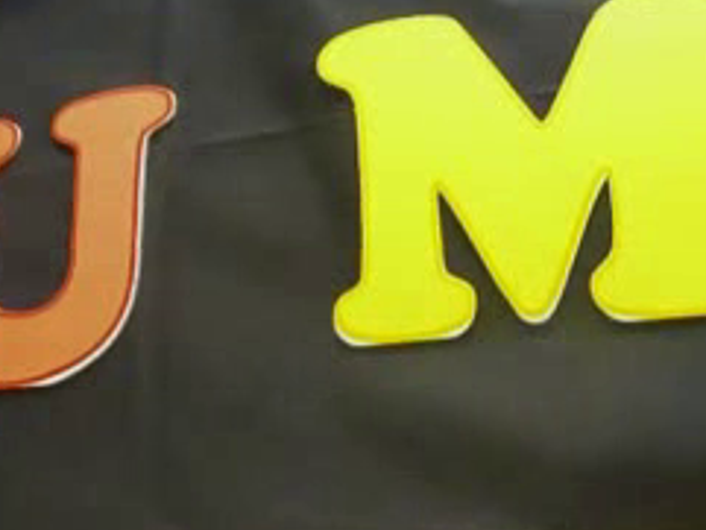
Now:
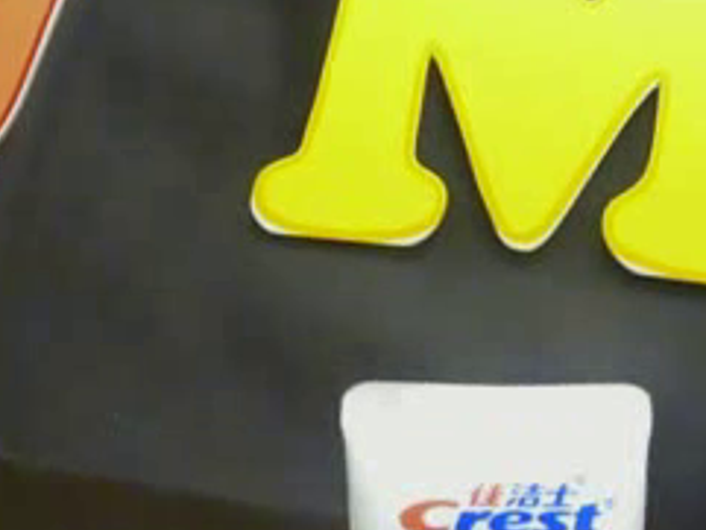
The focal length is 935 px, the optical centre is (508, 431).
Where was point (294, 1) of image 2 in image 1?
[323, 165]
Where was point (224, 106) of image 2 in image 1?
[293, 256]
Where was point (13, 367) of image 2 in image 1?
[189, 478]
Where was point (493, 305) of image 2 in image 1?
[528, 365]
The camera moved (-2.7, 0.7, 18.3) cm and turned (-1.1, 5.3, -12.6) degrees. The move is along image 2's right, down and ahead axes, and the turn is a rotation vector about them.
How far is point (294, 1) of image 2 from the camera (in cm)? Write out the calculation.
Same point in image 1: (323, 165)
Lens distortion: too large to triangulate
Depth by eye ≈ 49.5 cm
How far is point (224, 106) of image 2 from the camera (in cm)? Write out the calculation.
Same point in image 1: (293, 256)
Lens distortion: too large to triangulate
Depth by eye ≈ 49.3 cm
